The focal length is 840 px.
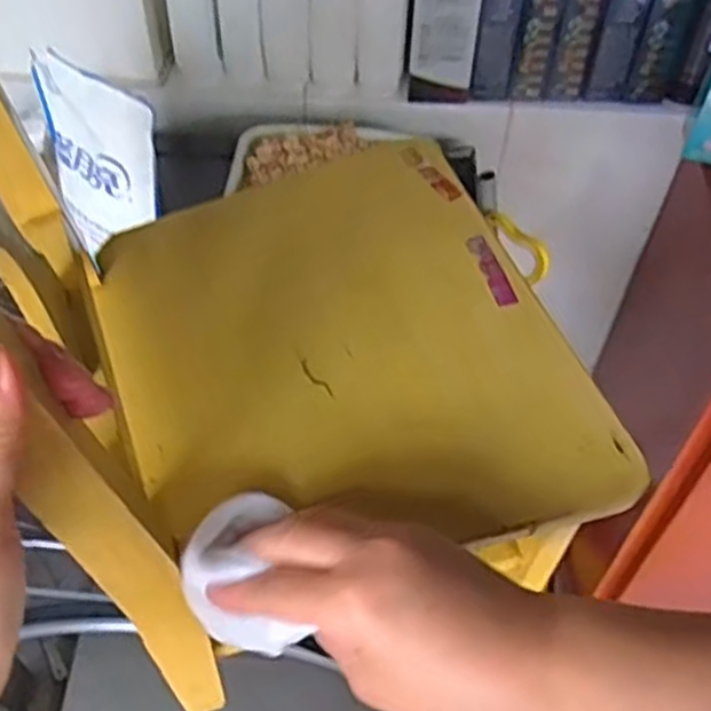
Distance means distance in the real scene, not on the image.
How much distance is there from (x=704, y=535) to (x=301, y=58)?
0.79 metres

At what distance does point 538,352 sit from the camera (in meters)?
0.49

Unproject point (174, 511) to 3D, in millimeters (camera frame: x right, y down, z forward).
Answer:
(-95, 81, 434)

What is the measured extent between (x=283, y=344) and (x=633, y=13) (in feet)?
2.12

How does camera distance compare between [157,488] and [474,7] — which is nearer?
[157,488]

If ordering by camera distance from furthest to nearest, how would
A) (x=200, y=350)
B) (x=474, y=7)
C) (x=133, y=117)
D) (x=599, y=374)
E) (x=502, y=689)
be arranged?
(x=599, y=374)
(x=474, y=7)
(x=133, y=117)
(x=200, y=350)
(x=502, y=689)

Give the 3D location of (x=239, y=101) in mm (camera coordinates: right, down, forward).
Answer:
(-141, -308, 1019)

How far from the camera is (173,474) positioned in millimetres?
448

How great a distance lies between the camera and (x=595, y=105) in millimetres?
998

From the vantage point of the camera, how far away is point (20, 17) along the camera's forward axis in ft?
3.07

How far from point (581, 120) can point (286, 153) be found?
1.153 ft

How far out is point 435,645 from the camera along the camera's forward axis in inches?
13.20

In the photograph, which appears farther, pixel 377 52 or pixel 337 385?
pixel 377 52

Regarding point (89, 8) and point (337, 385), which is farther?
point (89, 8)

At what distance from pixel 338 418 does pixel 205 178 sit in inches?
26.77

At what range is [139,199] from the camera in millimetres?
705

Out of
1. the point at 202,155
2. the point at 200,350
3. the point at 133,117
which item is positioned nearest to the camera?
the point at 200,350

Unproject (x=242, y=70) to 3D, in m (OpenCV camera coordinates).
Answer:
(-0.135, -0.338, 0.996)

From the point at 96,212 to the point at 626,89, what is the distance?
61.4 cm

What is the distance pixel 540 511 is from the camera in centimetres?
44.6

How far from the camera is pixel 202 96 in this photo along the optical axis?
1.02 metres

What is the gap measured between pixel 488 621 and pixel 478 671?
0.065ft

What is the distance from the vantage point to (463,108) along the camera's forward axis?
3.248 feet
